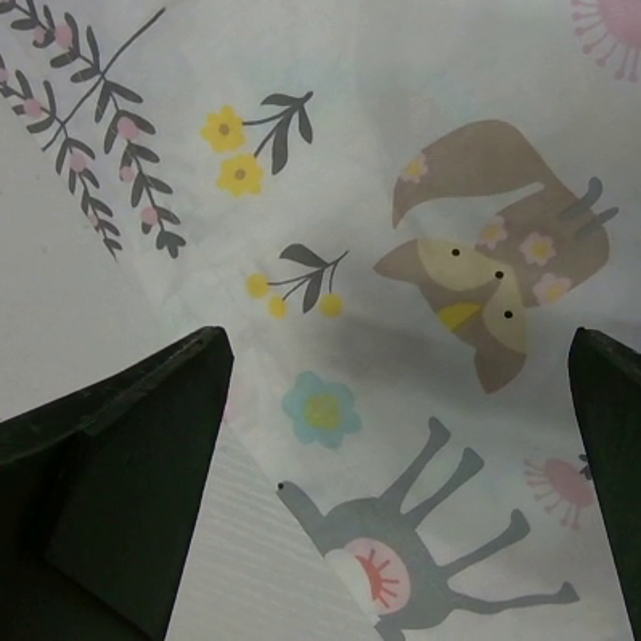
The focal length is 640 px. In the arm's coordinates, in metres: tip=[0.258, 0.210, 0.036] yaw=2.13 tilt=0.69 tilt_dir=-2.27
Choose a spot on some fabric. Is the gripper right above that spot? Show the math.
Fabric: pixel (399, 127)
Where the gripper would land: (425, 305)
Error right in the picture ≈ -0.007 m
Error up in the picture ≈ 0.049 m
Picture right, in the arm's axes = (cos(yaw), sin(yaw)) = (cos(2.13), sin(2.13)) = (-0.531, 0.848)
Picture up, in the arm's axes = (-sin(yaw), cos(yaw)) = (-0.848, -0.531)
Move = error right × picture right + error up × picture up = -0.007 × (-0.531, 0.848) + 0.049 × (-0.848, -0.531) = (-0.038, -0.032) m
Target = tip + move = (0.258, 0.210) + (-0.038, -0.032) = (0.220, 0.178) m
Distance to move = √((-0.038)² + (-0.032)²) = 0.050 m
Lined up (within 0.02 m)? 0.050 ≥ 0.02, so no
